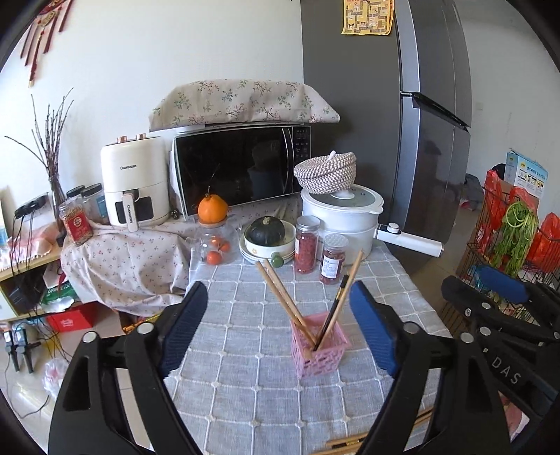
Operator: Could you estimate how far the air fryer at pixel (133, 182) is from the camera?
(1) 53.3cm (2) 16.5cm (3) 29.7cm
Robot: 1
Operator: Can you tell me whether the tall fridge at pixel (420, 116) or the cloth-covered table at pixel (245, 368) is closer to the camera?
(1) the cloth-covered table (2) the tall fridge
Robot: 1
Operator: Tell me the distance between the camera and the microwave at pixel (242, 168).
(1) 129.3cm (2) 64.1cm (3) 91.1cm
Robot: 2
